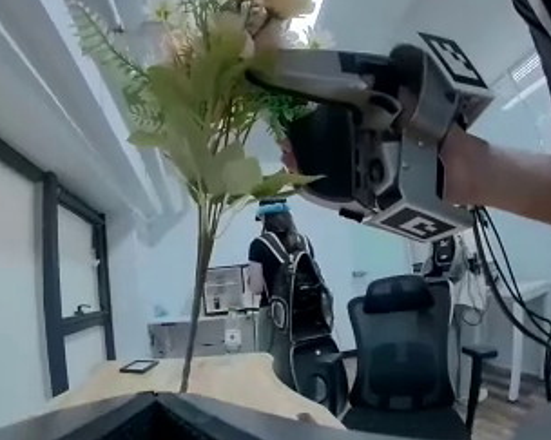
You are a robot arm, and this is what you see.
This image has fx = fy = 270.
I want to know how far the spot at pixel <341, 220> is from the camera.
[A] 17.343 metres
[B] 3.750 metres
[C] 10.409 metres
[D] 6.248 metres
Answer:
[B]
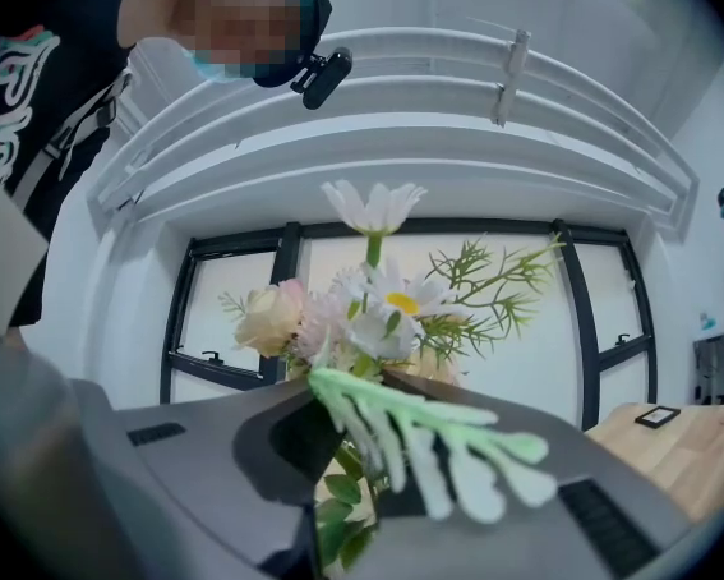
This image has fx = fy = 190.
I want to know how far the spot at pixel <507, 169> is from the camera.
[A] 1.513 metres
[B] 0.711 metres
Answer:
[B]
